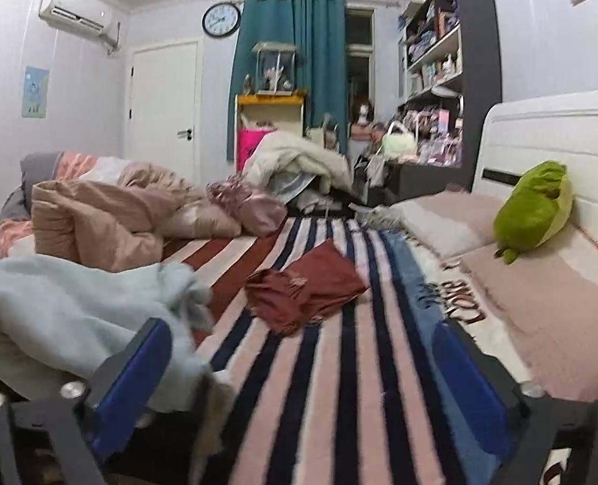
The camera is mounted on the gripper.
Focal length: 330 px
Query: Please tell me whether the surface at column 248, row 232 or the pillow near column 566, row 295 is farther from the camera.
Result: surface at column 248, row 232
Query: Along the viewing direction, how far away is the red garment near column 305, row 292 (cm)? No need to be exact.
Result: 62
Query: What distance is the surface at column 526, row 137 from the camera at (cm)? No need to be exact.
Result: 105
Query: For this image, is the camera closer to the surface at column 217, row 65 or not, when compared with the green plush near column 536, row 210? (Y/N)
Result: N
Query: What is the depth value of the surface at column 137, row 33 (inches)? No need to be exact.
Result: 107
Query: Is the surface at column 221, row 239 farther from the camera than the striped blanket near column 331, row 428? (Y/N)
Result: Y
